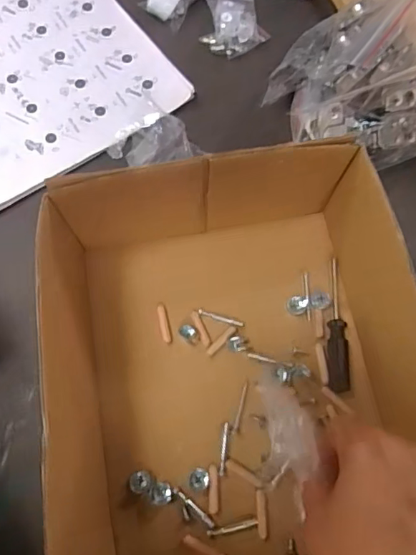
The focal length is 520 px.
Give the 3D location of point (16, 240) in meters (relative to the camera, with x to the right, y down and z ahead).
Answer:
(-0.154, -0.030, 0.415)

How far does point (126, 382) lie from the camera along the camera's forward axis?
373mm

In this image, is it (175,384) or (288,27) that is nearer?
(175,384)

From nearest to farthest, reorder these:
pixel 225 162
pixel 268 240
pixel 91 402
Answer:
1. pixel 225 162
2. pixel 91 402
3. pixel 268 240

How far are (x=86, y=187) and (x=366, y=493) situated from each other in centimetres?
21.9

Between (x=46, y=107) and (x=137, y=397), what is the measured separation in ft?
0.869

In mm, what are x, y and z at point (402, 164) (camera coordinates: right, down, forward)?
(164, -96, 435)

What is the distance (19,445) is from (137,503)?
9.4cm

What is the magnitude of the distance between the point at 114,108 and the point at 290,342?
0.254 metres

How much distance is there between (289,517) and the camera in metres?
0.358

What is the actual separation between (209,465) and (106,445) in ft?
0.237

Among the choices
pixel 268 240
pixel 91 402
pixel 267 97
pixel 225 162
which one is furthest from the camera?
pixel 267 97

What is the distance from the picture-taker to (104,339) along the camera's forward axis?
1.223ft

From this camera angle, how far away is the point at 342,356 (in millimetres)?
380

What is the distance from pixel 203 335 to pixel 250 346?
0.036 metres

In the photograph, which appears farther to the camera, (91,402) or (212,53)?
(212,53)

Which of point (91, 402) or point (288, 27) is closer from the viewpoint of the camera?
point (91, 402)

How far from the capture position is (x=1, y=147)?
1.425 feet

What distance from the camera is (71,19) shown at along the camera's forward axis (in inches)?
18.95

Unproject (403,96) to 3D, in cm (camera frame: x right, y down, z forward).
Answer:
(16.1, -15.0, 42.2)

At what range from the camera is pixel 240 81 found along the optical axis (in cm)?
46.4

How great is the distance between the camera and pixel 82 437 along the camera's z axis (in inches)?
14.25

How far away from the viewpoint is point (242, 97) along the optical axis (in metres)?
0.460
